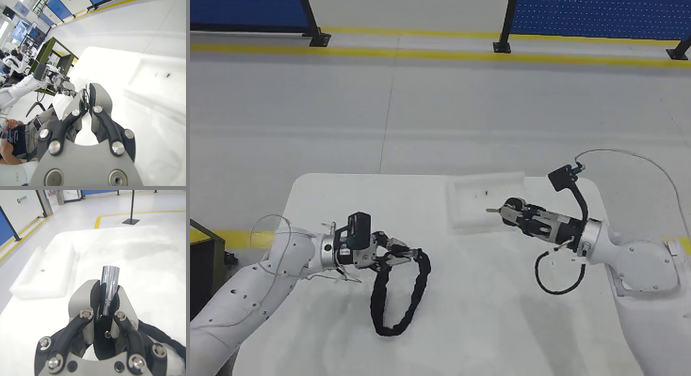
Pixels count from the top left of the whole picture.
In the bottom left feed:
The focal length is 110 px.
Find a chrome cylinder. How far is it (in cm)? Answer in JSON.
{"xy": [109, 288], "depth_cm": 11.0}
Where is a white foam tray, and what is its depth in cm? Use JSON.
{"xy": [47, 276], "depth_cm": 38.3}
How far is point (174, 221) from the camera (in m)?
2.082
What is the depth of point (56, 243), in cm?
57.6
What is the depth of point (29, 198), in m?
2.589
